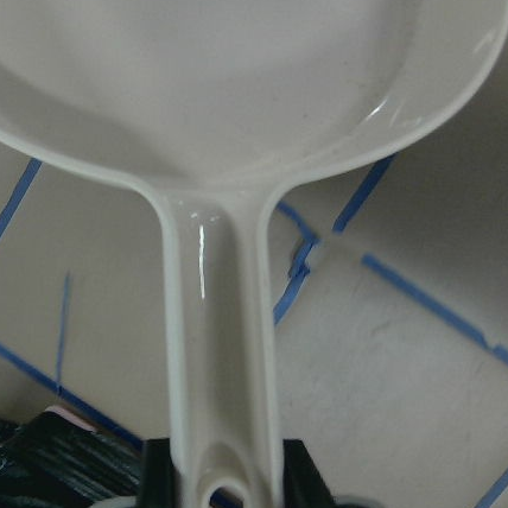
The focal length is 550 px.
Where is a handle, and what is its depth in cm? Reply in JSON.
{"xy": [227, 443], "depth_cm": 15.1}
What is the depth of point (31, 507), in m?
0.481
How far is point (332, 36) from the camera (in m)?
0.227
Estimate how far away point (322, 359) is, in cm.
46.3
